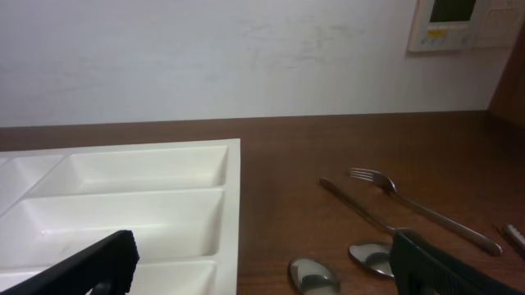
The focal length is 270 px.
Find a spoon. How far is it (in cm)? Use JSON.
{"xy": [316, 281], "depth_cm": 26.3}
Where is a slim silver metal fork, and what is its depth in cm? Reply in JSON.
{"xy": [365, 174], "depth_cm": 41.2}
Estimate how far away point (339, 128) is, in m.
0.562
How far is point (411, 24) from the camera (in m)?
0.526
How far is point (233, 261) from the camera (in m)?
0.219
